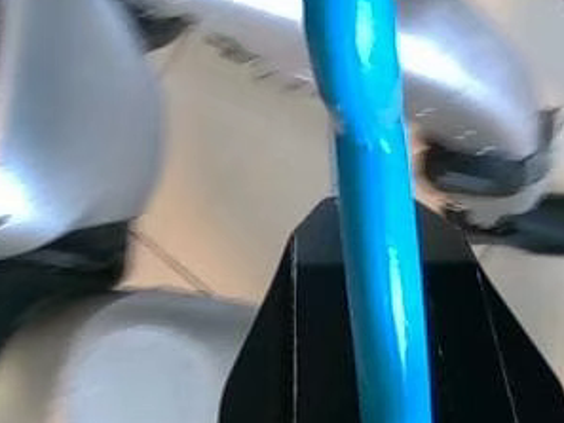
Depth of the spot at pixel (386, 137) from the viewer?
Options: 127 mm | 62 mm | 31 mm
62 mm

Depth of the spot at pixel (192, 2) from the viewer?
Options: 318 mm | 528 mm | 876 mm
318 mm

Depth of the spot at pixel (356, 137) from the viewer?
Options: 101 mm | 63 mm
63 mm

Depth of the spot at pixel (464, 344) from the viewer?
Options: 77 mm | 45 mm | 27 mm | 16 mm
77 mm

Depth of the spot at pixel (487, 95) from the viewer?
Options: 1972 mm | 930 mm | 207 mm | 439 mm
439 mm

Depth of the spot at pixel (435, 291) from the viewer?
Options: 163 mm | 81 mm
81 mm

